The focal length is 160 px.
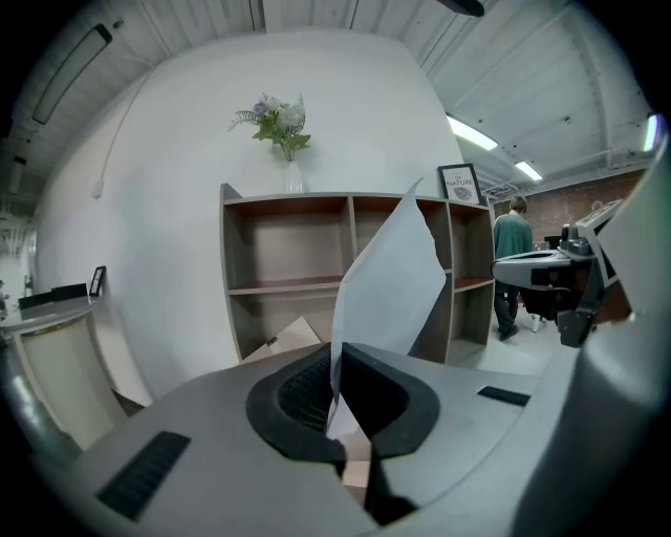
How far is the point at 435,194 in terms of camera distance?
58.5cm

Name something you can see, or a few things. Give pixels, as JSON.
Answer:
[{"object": "tan sheet", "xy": [286, 338]}]
